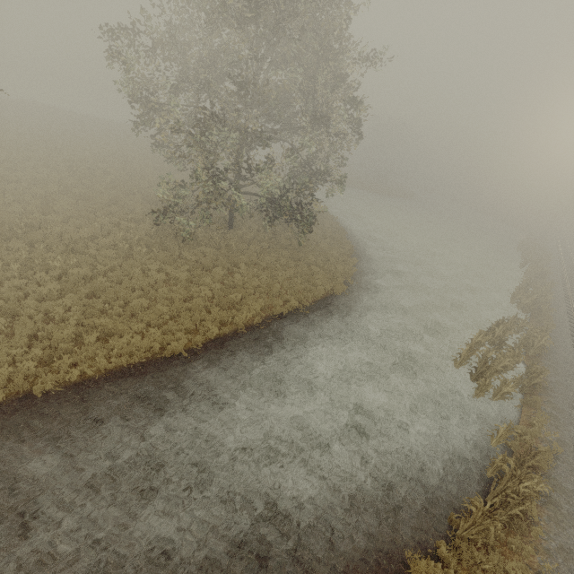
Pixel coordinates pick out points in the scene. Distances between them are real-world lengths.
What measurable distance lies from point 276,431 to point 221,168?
34737 mm

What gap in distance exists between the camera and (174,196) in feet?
59.3

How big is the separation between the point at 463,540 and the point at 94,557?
373 inches

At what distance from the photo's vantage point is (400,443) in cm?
1061

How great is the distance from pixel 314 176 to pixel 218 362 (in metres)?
15.0

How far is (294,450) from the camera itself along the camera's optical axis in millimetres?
9367

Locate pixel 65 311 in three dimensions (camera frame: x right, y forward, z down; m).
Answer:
(-8.87, 11.52, 0.99)

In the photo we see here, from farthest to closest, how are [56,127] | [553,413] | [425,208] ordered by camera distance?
[425,208], [56,127], [553,413]

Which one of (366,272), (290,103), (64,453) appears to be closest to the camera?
(64,453)

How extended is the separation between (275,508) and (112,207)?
64.3ft

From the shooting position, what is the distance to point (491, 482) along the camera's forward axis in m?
10.1

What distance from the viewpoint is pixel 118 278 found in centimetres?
1356

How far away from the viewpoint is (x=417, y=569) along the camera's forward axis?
7234 millimetres

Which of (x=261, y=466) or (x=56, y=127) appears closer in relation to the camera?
(x=261, y=466)

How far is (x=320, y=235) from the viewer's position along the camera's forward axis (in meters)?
25.9

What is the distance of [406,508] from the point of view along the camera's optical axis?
870 cm

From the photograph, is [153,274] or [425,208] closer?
[153,274]

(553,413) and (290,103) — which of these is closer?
(553,413)
